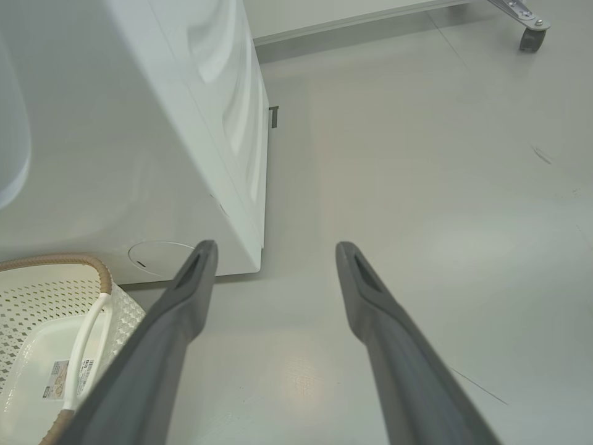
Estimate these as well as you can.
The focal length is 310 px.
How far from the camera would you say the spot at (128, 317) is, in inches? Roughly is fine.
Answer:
14 in.
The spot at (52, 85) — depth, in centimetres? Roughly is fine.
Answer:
21 cm.
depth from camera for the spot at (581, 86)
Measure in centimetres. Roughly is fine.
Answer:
65 cm.
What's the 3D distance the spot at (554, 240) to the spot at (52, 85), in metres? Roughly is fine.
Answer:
0.61 m.
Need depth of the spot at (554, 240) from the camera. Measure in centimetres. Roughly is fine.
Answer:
45 cm.
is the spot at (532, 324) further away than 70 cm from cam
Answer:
No.
